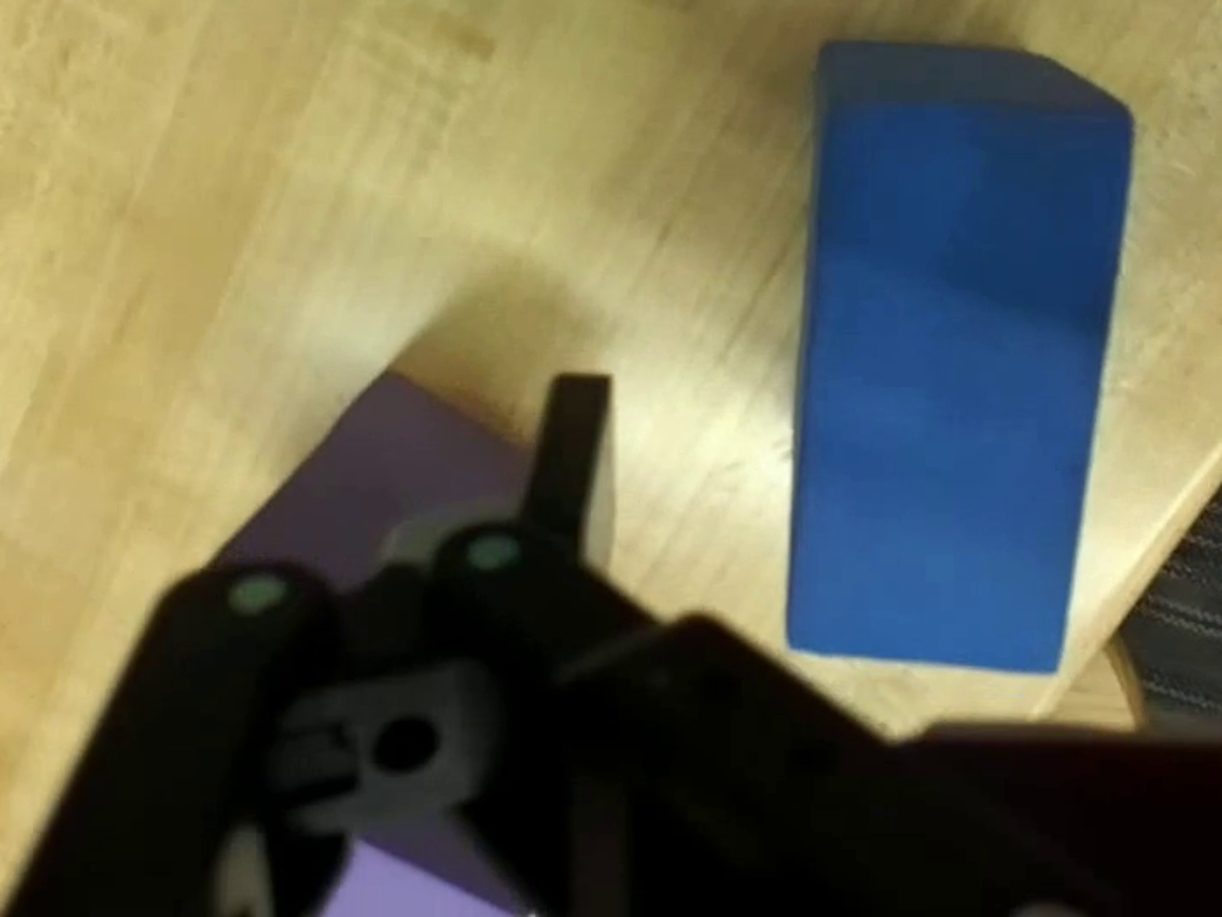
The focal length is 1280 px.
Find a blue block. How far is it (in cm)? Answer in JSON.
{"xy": [956, 386], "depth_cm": 16.1}
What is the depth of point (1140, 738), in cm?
9.5
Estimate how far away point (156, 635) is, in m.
0.100
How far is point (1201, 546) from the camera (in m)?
1.355
